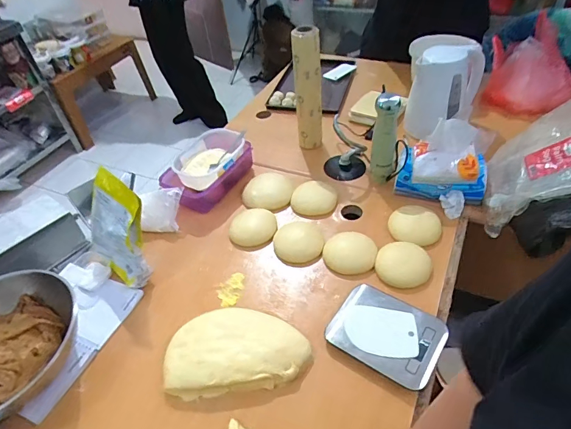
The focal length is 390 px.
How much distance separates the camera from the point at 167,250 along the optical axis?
2.666ft

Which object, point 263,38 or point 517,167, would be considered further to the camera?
point 263,38

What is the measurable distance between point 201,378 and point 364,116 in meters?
0.795

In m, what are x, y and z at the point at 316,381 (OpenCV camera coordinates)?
(0.048, 0.261, 0.608)

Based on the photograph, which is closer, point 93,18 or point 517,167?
point 517,167

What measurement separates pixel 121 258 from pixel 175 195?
0.560ft

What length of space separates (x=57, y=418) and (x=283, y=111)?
2.942 ft

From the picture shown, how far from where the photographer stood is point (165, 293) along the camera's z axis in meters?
0.751

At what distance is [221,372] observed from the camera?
0.599 m

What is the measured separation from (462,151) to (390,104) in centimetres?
18.0

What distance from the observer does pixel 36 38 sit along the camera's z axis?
83.41 inches

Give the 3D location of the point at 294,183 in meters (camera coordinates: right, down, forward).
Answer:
(0.023, -0.075, 0.925)

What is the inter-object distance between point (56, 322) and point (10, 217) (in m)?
0.378

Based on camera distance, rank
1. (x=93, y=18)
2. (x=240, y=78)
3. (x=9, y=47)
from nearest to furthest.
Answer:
1. (x=9, y=47)
2. (x=93, y=18)
3. (x=240, y=78)

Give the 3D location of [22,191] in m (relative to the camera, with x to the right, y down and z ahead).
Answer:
(-1.362, -0.121, 2.009)

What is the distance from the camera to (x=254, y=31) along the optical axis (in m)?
2.423

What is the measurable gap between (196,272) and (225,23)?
209.1 centimetres

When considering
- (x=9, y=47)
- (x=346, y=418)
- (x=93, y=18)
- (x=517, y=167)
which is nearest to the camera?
(x=346, y=418)

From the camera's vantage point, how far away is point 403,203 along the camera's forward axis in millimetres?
855

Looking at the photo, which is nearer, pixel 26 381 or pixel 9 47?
pixel 26 381

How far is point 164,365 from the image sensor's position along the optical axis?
24.60 inches

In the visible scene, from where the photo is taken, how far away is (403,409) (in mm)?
567

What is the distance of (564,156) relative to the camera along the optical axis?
741 mm
